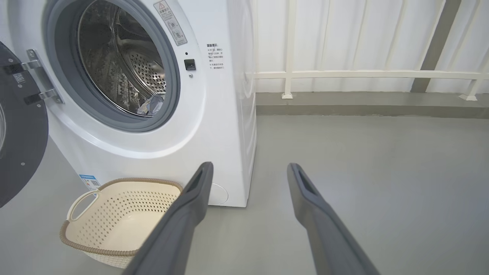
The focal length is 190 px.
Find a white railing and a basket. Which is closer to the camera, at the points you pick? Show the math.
White railing: at (291, 75), depth ≈ 105.2 cm
Basket: at (107, 232), depth ≈ 54.0 cm
Compare the depths: 54.0 < 105.2
Closer: basket
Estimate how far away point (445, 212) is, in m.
0.52
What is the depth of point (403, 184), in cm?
62.4
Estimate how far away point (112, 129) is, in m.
0.50
